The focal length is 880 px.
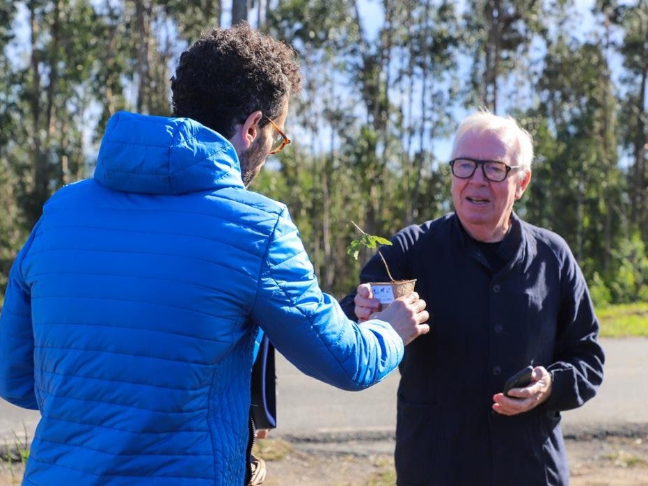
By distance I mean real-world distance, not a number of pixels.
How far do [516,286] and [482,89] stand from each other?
32247mm

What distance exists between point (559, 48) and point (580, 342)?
4351 centimetres

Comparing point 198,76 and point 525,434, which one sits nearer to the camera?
point 198,76

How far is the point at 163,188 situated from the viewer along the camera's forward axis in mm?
1805

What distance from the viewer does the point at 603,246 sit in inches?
1776

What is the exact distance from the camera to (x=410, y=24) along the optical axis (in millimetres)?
36678

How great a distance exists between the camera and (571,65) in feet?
144

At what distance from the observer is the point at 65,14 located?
111 feet

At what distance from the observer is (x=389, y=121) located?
37.7 meters

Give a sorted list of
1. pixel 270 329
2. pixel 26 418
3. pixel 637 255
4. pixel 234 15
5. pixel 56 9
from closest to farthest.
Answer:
pixel 270 329 → pixel 26 418 → pixel 234 15 → pixel 637 255 → pixel 56 9

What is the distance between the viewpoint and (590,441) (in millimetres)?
6712

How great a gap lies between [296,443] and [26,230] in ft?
84.5

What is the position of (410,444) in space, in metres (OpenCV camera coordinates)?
(0.29, 0.67, 2.94)

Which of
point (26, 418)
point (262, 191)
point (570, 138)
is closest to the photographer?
point (26, 418)

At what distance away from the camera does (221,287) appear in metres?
1.76

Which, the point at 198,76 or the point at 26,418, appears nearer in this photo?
the point at 198,76

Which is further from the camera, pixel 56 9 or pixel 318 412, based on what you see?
pixel 56 9

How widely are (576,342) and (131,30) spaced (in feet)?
130

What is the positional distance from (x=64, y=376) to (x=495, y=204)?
1668 mm

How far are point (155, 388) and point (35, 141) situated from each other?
108 ft

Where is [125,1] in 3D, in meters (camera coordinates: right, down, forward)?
(-8.82, -10.72, 39.04)

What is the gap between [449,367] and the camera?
2893mm

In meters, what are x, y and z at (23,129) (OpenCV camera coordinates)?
(-12.44, -4.68, 36.27)
